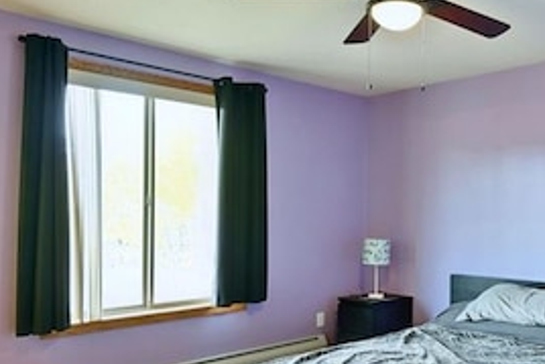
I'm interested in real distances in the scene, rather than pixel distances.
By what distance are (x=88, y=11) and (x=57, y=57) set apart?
385 millimetres

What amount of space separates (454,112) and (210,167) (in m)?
2.00

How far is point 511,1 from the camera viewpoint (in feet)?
8.90

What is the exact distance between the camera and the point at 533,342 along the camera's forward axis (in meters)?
2.88

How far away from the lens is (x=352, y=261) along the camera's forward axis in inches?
196

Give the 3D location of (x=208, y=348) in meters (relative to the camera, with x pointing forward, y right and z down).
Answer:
(4.16, -0.43, 1.23)

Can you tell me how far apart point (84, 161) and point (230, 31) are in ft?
4.04

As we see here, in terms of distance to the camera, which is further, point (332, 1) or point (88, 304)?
point (88, 304)

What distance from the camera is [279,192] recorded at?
455 cm

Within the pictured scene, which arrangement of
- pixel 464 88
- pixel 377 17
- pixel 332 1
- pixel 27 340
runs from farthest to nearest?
pixel 464 88 > pixel 27 340 > pixel 332 1 > pixel 377 17

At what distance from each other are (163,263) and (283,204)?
1.02 metres

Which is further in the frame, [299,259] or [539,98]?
[299,259]

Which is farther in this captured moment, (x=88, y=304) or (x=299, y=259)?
(x=299, y=259)

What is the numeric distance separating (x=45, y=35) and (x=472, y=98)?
9.67 ft

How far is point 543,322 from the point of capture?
3.06 metres

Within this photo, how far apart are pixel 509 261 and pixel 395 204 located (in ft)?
4.10

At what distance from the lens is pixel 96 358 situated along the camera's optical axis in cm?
375

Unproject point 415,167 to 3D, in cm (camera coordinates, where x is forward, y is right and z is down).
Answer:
(465, 127, -12)

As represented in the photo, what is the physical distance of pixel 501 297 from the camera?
11.2 ft

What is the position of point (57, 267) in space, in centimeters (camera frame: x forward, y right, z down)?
(358, -120, 52)

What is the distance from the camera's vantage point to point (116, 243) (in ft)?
13.1

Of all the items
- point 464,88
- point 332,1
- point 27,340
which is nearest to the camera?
point 332,1

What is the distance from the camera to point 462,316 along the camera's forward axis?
3566mm
